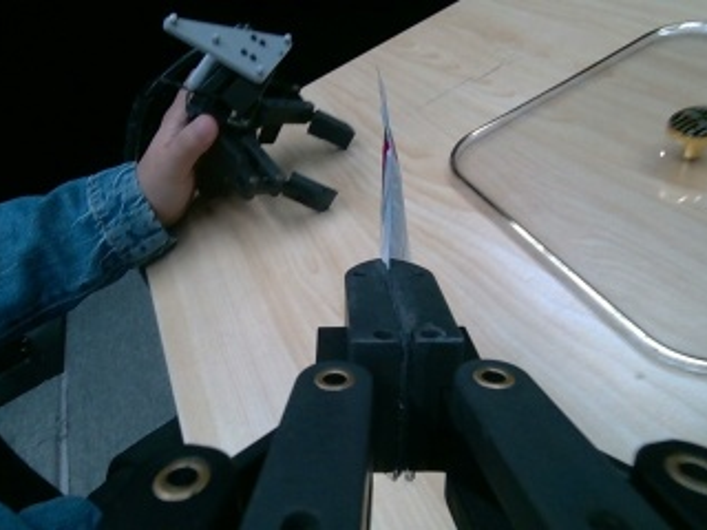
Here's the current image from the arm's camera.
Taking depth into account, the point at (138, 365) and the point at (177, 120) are 101 cm apart.
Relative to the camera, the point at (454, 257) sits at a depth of 33 cm.
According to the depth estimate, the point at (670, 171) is 31 cm from the camera.
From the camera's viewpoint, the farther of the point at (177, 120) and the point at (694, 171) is the point at (177, 120).
